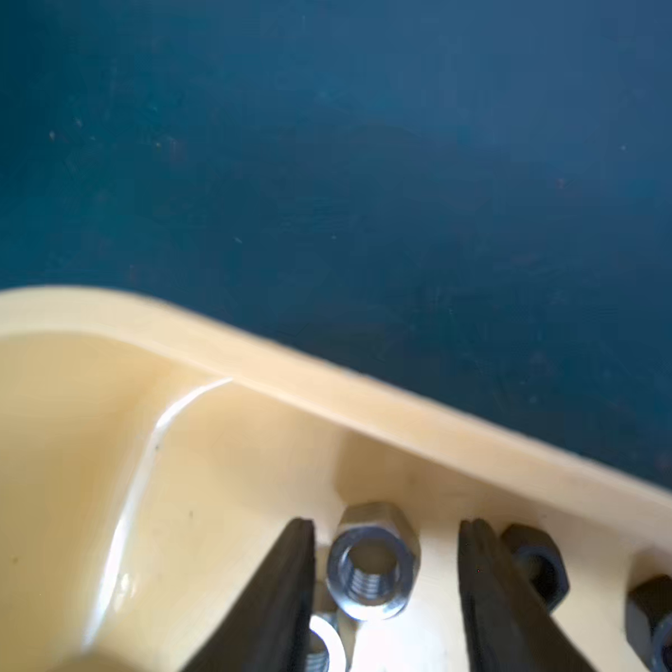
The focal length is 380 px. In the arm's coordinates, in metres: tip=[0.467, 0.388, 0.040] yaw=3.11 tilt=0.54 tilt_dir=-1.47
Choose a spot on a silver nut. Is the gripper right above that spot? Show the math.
Silver nut: at (373, 561)
Where the gripper would land: (376, 538)
Offset right in the picture: about -0.001 m
Offset up in the picture: about -0.009 m
Picture right, in the arm's axes = (cos(yaw), sin(yaw)) = (cos(3.11), sin(3.11)) = (-1.000, 0.032)
Picture up, in the arm's axes = (-sin(yaw), cos(yaw)) = (-0.032, -1.000)
Move = offset right * picture right + offset up * picture up = -0.001 * (-1.000, 0.032) + (-0.009) * (-0.032, -1.000) = (0.001, 0.009) m
Goal = tip + move = (0.467, 0.388) + (0.001, 0.009) = (0.468, 0.397) m
Length of the move = sqrt(0.001^2 + 0.009^2) = 0.009 m
Lined up (within 0.02 m)? 0.009 < 0.02, so yes
